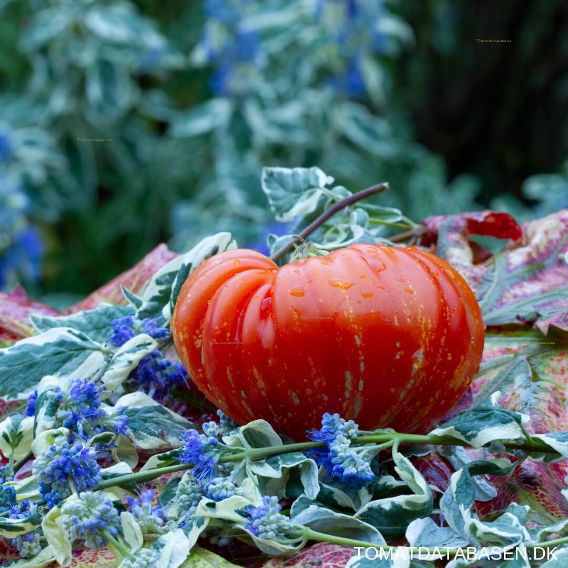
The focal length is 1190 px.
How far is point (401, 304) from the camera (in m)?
0.343
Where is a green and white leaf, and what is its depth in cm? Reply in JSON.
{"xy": [85, 321], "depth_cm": 40.5}
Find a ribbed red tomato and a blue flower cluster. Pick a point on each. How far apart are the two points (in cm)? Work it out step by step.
Ribbed red tomato: at (331, 337), depth ≈ 34.1 cm
Blue flower cluster: at (84, 410), depth ≈ 35.0 cm
Gap across the image ≈ 7.5 cm
Depth gap = 35.0 - 34.1 = 0.9 cm
Straight-line distance = √(gap across the image² + depth gap²) = √(7.5² + 0.9²) = 7.6 cm
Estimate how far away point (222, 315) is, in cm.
34.9
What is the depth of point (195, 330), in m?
0.356
